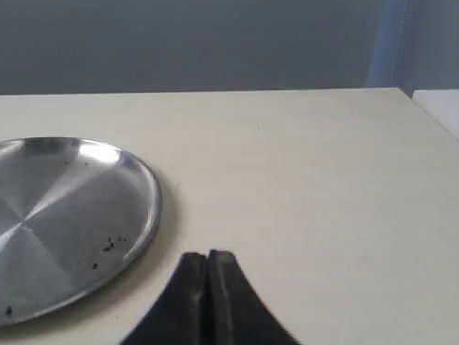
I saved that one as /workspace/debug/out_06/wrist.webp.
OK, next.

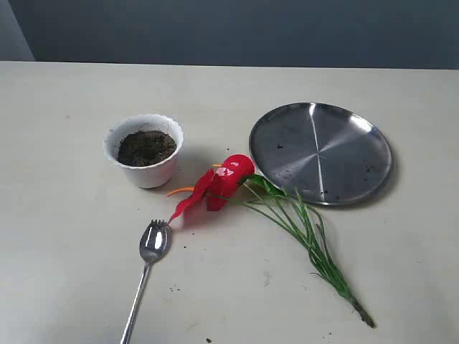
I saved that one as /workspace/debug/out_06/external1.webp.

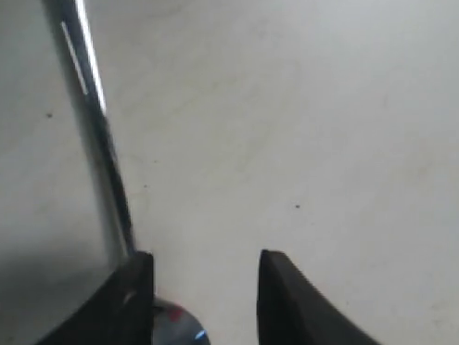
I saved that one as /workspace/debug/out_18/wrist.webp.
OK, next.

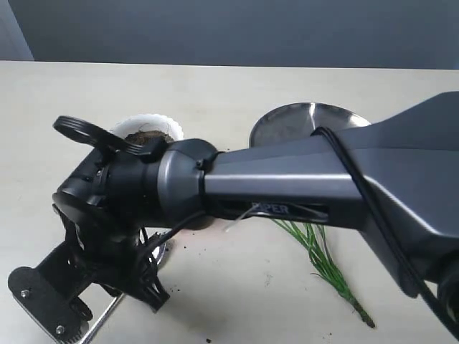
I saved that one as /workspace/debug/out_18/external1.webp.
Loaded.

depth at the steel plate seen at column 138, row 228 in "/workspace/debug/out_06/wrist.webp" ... 394 mm
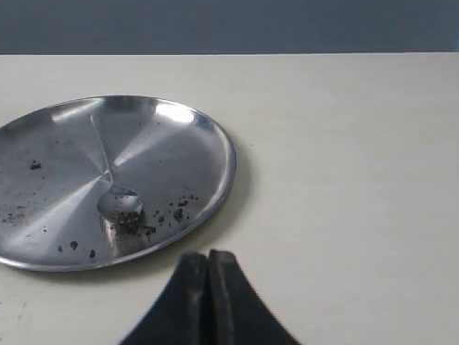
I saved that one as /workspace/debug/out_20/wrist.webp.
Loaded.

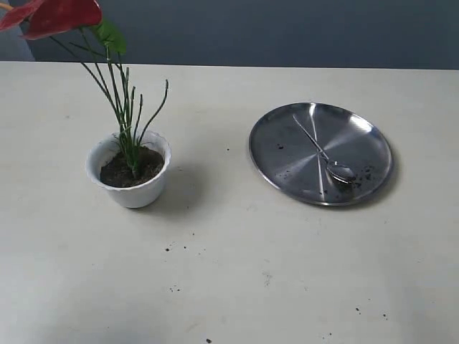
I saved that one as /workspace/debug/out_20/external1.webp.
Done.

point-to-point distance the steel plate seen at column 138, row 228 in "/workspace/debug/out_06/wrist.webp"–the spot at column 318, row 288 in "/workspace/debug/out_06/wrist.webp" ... 157 mm
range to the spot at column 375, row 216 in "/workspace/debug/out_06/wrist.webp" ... 432 mm
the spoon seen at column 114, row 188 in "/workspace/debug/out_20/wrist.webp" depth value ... 401 mm
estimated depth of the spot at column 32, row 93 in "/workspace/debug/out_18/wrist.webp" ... 125 mm
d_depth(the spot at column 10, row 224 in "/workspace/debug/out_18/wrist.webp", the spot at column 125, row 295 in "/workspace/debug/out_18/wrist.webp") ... 45 mm
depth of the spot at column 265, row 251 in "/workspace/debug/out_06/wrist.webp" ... 389 mm
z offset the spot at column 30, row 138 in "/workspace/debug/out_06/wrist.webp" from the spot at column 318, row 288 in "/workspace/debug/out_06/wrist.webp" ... 141 mm
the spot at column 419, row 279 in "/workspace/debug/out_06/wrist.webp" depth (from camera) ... 369 mm
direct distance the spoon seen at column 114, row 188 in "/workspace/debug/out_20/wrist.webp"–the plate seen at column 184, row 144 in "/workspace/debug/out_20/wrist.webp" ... 89 mm
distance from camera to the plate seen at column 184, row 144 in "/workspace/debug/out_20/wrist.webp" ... 455 mm
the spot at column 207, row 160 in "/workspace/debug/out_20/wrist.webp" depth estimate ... 431 mm
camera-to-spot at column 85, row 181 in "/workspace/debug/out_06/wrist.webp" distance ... 456 mm
